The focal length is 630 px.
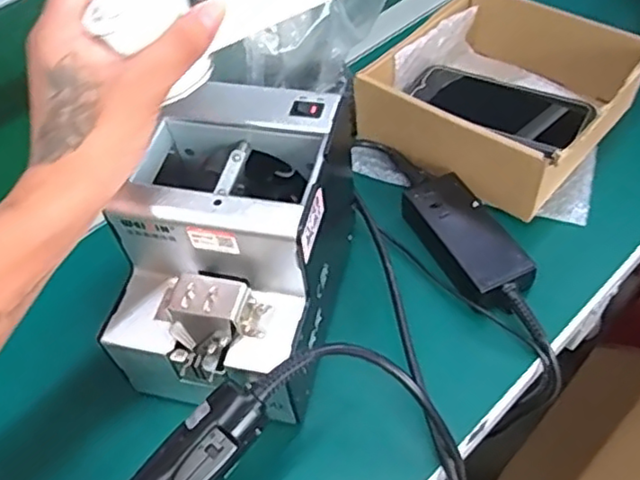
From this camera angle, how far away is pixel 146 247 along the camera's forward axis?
423 millimetres

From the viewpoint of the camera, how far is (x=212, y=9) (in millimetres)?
346

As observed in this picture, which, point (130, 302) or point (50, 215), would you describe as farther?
point (130, 302)

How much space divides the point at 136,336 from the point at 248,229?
10.4 centimetres

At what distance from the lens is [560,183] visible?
54.3 centimetres

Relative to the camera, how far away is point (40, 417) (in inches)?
17.88

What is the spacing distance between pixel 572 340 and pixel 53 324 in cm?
43.4

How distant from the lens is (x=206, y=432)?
352mm

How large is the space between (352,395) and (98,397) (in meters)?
0.18

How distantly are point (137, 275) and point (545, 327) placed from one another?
293 millimetres

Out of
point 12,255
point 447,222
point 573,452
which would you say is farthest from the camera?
point 573,452

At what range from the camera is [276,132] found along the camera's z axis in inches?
16.15

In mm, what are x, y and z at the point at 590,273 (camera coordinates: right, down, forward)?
(211, 26, 491)

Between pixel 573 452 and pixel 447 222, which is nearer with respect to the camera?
pixel 447 222

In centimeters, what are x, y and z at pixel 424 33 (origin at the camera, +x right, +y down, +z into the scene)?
(10.1, -19.9, 60.2)

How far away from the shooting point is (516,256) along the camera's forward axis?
18.55 inches

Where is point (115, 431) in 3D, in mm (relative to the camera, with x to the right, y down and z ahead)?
(-144, 134, 446)

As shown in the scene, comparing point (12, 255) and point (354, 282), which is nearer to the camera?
point (12, 255)

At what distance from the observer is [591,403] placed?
2.745ft

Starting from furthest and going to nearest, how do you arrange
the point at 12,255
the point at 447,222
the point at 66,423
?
the point at 447,222, the point at 66,423, the point at 12,255

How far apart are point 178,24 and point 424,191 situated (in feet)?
0.83

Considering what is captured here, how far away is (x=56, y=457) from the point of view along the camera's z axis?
0.44 meters

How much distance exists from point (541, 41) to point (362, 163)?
0.23 metres
